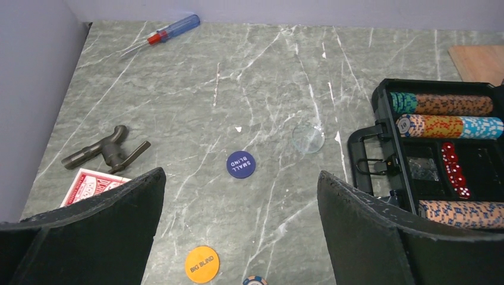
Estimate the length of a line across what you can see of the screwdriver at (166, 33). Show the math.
Physical span ≈ 17.8 cm
Opposite edges: (122, 53), (199, 19)
Apparent span = √((199 − 122)² + (53 − 19)²) = 84 px
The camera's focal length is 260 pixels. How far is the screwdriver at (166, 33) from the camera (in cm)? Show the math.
Depth = focal length × physical span ÷ apparent span = 260 × 17.8 ÷ 84 = 55.1 cm
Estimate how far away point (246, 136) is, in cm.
45.2
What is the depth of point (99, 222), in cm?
8.4
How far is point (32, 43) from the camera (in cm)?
43.4
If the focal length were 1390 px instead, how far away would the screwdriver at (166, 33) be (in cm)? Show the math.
Depth = focal length × physical span ÷ apparent span = 1390 × 17.8 ÷ 84 = 294.5 cm
